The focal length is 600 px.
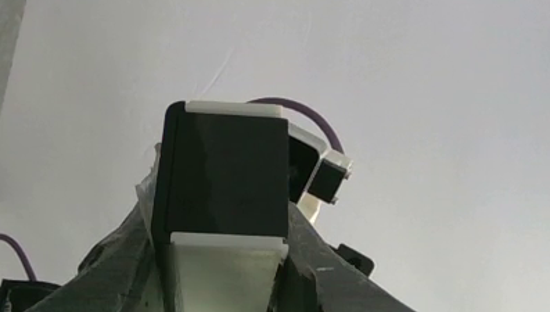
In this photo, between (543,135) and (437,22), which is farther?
(543,135)

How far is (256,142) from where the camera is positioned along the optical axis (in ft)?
0.347

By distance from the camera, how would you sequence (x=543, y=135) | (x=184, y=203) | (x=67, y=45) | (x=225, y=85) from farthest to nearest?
(x=543, y=135) > (x=225, y=85) > (x=67, y=45) > (x=184, y=203)

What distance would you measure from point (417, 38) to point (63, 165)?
0.546 m

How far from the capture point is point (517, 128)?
956 millimetres

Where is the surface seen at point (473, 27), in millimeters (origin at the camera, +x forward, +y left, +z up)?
(923, -298, 196)

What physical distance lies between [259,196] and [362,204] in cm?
81.7

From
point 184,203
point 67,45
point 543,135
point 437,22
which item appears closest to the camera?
point 184,203

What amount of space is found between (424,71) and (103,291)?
0.871m

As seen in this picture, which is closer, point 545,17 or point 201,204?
point 201,204

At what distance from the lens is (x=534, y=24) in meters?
0.948

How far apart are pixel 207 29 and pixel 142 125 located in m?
0.161

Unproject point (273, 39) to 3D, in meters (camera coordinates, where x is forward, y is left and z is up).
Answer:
(0.851, 0.004, 0.167)

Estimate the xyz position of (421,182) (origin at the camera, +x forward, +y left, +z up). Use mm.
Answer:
(925, -220, -39)

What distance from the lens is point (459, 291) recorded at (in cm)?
95.8

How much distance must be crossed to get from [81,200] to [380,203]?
0.437 m

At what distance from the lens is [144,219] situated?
11.9cm

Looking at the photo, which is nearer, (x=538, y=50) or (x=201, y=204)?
(x=201, y=204)

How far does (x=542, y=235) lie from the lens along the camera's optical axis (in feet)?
3.225

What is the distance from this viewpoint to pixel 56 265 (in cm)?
80.4

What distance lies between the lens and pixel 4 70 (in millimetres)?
675

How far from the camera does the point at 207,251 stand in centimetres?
10.0

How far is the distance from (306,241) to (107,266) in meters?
0.037
